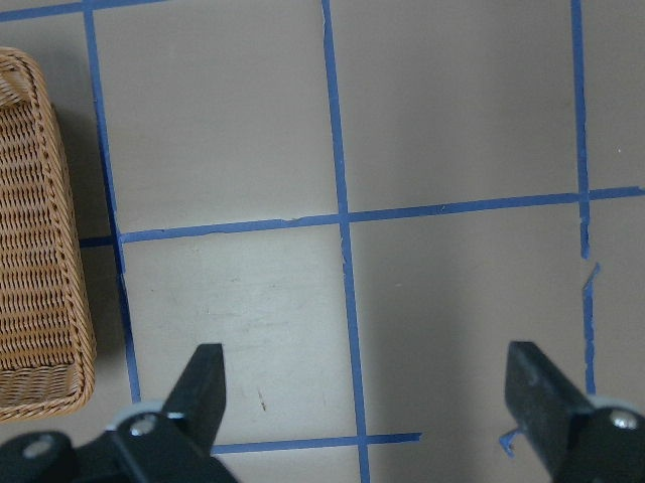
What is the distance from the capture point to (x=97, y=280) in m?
0.496

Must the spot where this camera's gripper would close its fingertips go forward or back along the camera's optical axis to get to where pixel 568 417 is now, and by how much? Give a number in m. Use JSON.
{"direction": "back", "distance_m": 0.052}

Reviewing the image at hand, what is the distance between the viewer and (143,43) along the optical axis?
0.470 m

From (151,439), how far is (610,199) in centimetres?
49.0

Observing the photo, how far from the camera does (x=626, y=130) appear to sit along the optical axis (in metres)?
0.457

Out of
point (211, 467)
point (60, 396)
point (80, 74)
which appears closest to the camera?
point (211, 467)

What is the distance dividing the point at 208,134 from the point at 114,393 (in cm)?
29.6

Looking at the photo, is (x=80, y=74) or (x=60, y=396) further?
(x=80, y=74)

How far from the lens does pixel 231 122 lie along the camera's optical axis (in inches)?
18.66

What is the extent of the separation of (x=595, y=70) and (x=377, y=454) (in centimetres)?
44.5

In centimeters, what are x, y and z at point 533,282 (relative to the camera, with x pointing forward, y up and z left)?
(47.6, -4.3, -20.4)

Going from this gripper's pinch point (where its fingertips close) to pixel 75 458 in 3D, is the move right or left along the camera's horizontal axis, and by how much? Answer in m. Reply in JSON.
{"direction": "left", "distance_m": 0.064}

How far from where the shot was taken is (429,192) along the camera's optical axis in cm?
47.2

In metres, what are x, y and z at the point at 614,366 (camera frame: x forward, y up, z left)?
(0.480, -0.130, -0.289)

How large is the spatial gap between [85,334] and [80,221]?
0.406ft

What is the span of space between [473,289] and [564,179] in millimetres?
140

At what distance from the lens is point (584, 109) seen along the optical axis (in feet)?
1.501

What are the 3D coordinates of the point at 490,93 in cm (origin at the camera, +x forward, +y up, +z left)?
(46.0, 14.3, -15.5)

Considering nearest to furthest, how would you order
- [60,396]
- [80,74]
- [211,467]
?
[211,467] < [60,396] < [80,74]

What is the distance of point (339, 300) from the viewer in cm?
48.7

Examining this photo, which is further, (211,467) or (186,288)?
(186,288)

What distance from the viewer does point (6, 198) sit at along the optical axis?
1.568ft

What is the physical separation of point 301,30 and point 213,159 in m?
0.155

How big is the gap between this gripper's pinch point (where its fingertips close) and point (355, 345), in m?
0.339

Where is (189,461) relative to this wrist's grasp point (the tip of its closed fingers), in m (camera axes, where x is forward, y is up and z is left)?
(-0.078, 0.000, 0.036)

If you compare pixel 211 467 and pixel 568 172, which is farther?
pixel 568 172

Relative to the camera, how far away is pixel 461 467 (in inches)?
19.61
